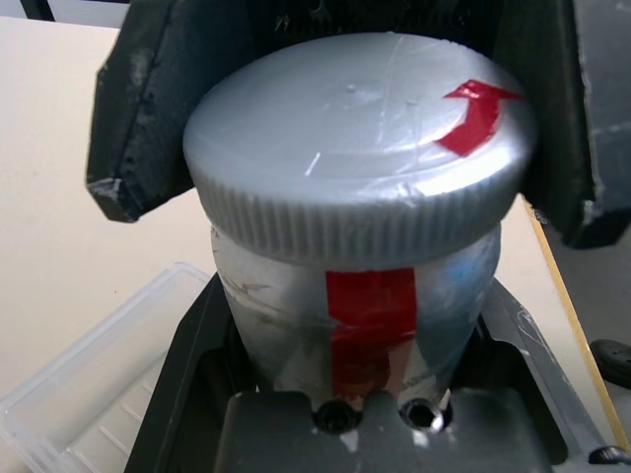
line length the bottle at x=364, y=326 to the cap at x=354, y=148	3 cm.
the bottle at x=364, y=326 depth estimate	7 cm.
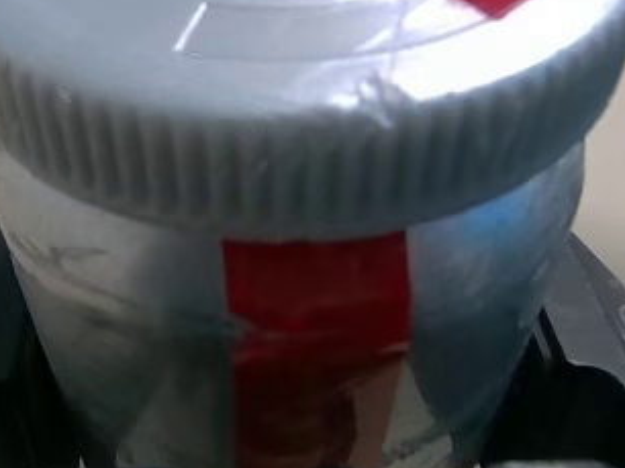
line length the surface at x=593, y=323 to the surface at x=329, y=330	3 cm.
the surface at x=507, y=289 depth estimate	7 cm.
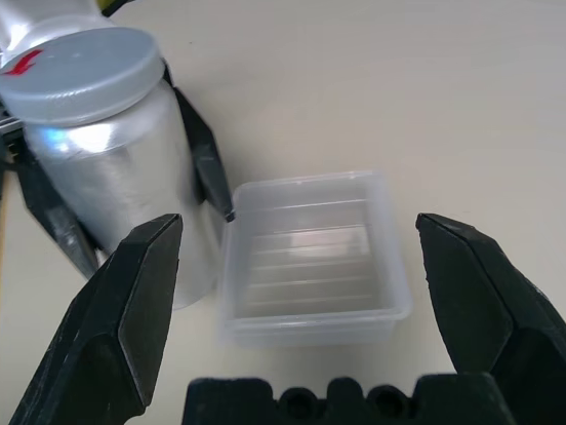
line length the surface at x=453, y=424 to the box at x=309, y=256	22 cm.
the box at x=309, y=256 depth estimate	28 cm.
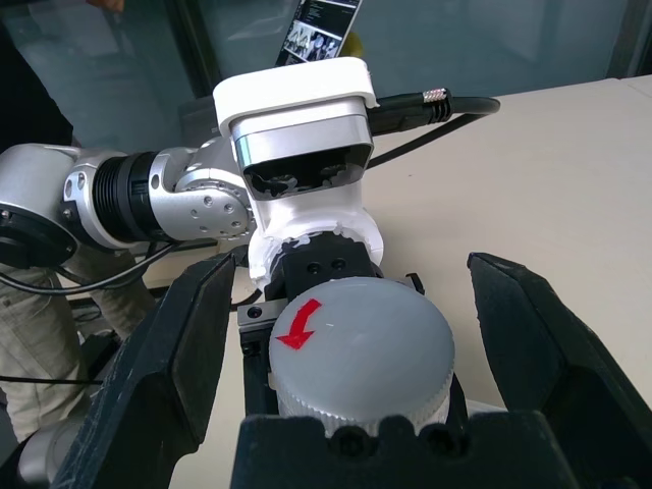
line length the surface at x=524, y=421 to the cap at x=362, y=346	4 cm.
the cap at x=362, y=346 depth estimate	10 cm.
